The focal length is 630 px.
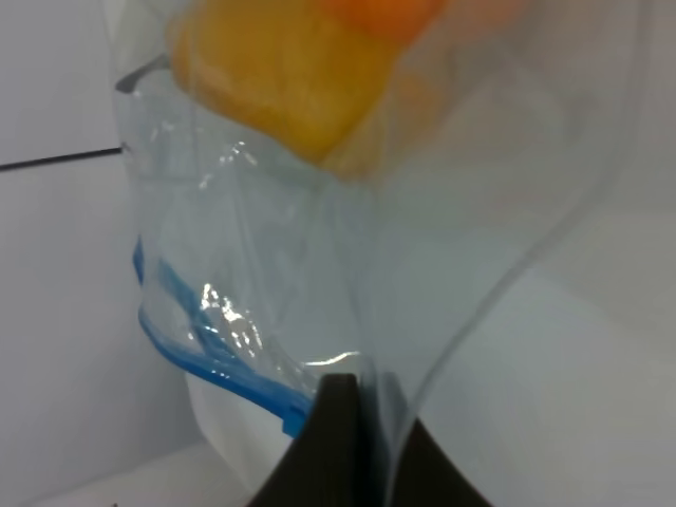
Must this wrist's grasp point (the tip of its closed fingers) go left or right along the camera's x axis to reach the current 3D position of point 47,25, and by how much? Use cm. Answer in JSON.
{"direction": "left", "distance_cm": 27.8}

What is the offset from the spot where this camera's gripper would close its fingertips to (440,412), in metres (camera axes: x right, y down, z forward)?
(0.034, 0.026, 0.114)

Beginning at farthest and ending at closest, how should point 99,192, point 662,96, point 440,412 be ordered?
point 99,192 → point 440,412 → point 662,96

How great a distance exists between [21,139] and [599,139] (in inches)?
24.41

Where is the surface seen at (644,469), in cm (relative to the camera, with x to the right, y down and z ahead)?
(7.8, 5.3, 16.2)

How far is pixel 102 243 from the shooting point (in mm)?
709

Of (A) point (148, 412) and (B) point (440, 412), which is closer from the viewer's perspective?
(B) point (440, 412)

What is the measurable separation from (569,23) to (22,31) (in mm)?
590

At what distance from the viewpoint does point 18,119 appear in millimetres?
630

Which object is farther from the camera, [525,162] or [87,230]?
[87,230]

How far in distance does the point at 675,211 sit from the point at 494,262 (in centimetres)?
5.8

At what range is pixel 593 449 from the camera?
0.577 feet

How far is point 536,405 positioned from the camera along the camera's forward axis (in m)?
0.191

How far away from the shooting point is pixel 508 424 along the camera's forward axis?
20.5 centimetres

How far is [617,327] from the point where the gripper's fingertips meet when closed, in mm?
78

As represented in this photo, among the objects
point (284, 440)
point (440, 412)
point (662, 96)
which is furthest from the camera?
point (284, 440)

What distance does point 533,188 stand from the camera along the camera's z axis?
17.3 cm

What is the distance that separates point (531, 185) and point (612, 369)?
52 mm

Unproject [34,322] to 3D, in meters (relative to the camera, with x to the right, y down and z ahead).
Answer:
(-0.330, 0.071, 0.703)

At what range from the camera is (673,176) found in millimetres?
138

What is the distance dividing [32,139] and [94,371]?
28.2 centimetres

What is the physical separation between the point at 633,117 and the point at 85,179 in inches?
25.02

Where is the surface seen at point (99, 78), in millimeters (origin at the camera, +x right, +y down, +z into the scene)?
(-239, -181, 649)

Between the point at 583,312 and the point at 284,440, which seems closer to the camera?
the point at 583,312

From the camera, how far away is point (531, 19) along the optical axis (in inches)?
6.30

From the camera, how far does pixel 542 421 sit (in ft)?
0.626

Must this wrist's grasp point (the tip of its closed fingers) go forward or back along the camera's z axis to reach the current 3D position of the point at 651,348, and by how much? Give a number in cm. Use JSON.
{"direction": "forward", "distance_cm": 3.3}
